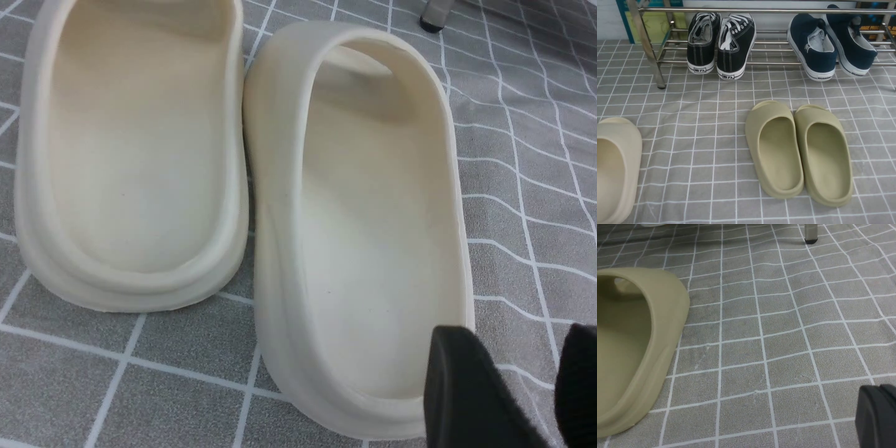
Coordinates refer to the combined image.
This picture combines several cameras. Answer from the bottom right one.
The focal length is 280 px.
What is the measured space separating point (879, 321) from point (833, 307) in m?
0.056

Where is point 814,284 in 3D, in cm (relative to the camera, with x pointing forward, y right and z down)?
(38.0, 9.2, -7.0)

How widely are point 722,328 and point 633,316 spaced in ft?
0.368

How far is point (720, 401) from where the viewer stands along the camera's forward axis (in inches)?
10.57

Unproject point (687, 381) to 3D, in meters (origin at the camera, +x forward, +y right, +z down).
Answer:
(0.293, -0.060, 0.046)

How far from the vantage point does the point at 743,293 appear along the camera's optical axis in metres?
0.391

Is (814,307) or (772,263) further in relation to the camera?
(772,263)

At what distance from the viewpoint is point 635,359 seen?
298 millimetres

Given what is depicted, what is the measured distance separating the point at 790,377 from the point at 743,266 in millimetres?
227

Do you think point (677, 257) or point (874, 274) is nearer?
point (874, 274)

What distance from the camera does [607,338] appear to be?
1.076ft

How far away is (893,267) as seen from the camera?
15.03 inches

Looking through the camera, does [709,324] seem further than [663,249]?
No

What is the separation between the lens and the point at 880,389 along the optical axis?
0.099m

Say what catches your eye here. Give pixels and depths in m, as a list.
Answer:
- olive slide [619,342]: 0.324 m

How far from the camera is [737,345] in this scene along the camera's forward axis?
0.320 metres

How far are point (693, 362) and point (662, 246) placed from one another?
1.026ft

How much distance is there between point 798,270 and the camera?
0.411 meters
